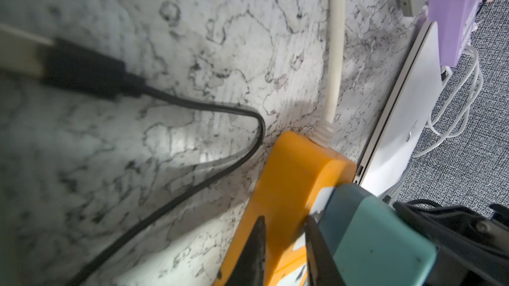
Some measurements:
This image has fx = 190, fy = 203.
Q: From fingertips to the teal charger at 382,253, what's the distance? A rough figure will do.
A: 5 centimetres
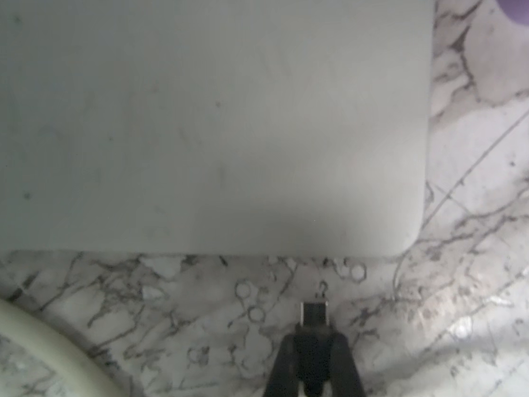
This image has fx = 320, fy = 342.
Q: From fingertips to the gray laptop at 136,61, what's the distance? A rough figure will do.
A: 9 centimetres
